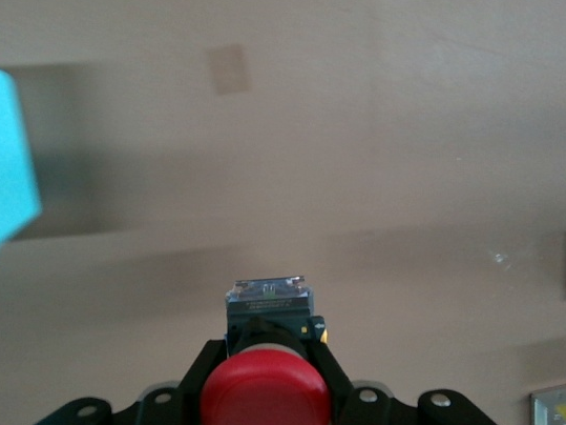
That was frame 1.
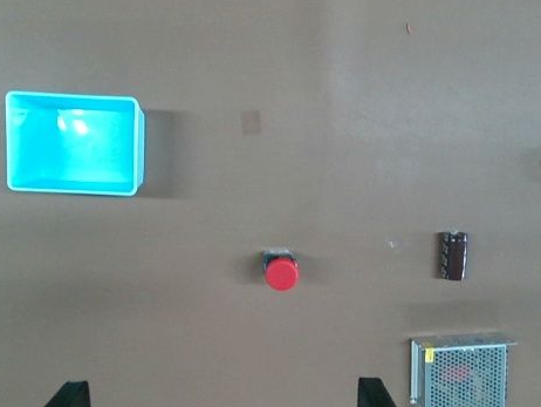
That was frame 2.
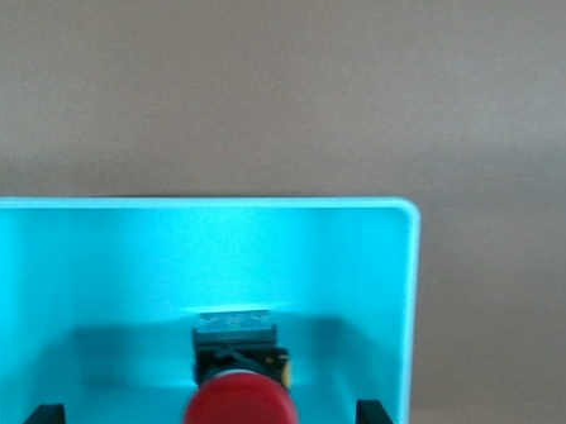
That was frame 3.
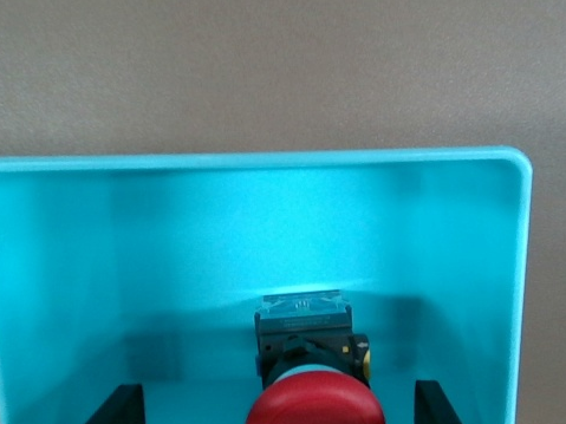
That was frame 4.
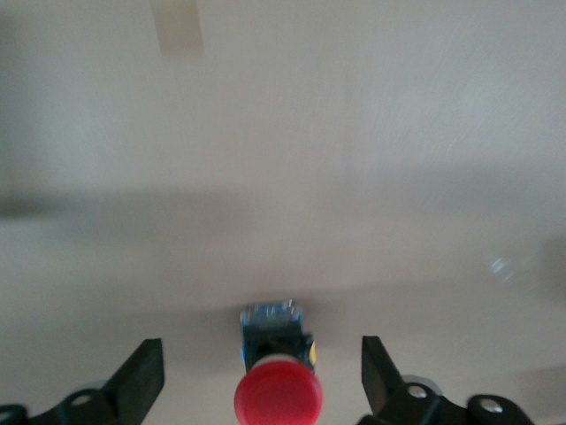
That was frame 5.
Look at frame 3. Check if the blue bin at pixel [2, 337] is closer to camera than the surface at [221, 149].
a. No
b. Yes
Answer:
b.
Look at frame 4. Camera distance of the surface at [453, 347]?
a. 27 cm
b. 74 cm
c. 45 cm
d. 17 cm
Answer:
d.
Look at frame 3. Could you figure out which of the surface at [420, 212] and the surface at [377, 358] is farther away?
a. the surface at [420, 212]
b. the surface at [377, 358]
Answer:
a.
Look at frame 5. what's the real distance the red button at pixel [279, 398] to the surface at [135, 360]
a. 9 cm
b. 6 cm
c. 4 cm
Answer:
b.
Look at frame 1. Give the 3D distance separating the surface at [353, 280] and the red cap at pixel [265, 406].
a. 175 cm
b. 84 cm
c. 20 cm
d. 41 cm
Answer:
c.
